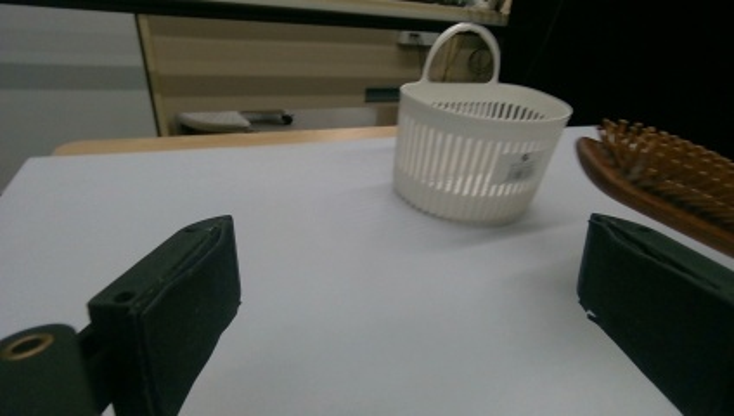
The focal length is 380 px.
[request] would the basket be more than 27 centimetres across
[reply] No
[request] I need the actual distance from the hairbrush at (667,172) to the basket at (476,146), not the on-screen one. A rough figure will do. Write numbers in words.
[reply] Twelve centimetres
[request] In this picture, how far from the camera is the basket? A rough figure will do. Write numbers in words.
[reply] Thirty centimetres
